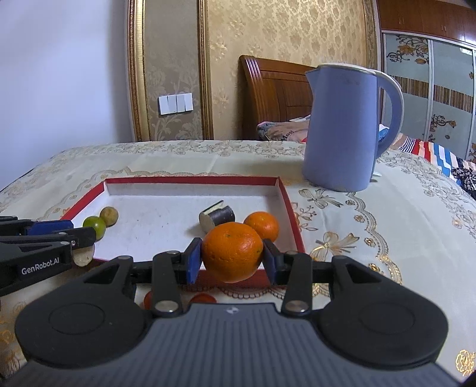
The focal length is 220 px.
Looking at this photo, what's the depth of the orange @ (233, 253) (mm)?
approx. 120 mm
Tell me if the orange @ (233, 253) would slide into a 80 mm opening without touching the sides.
yep
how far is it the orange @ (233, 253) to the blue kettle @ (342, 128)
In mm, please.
approx. 331 mm
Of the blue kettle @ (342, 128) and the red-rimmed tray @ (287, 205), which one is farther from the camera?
the blue kettle
